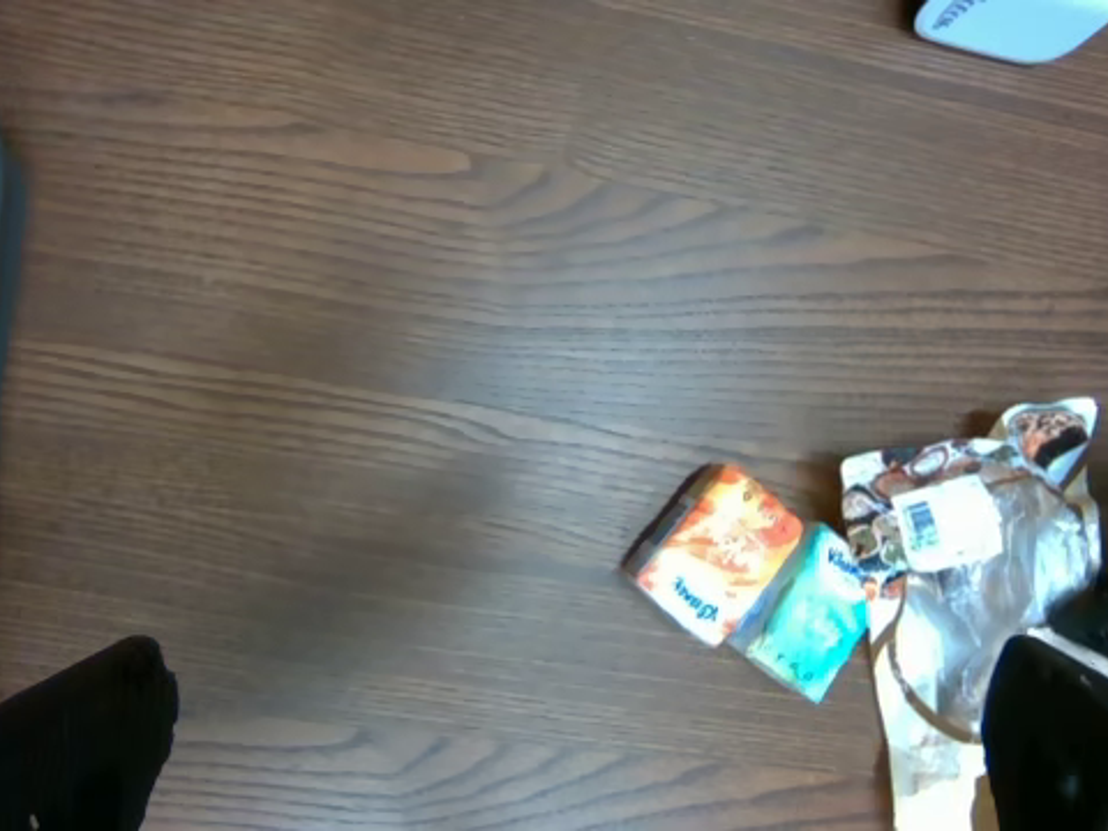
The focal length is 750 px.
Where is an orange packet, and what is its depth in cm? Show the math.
Pixel: (709, 557)
Edge pixels: (666, 610), (766, 491)
Apparent size = √((766 - 666)² + (610 - 491)²) = 155 px
True size ≈ 7.3 cm
Distance = focal length · true size / apparent size = 750 · 7.3 / 155 = 35.3 cm
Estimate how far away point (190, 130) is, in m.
0.35
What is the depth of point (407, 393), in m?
0.36
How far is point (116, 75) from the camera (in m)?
0.35
